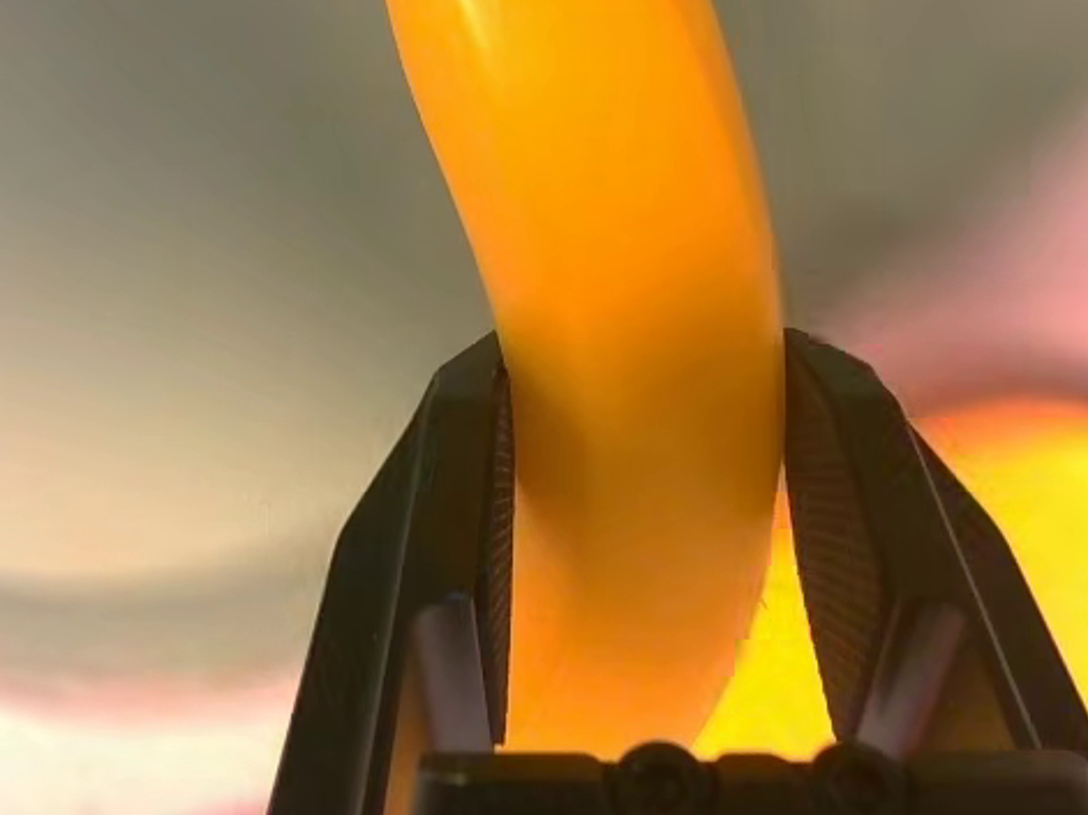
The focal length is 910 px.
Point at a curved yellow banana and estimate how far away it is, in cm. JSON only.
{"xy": [553, 17], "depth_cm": 9.0}
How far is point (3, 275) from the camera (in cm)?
14.1
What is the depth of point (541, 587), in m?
0.119
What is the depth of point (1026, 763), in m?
0.061
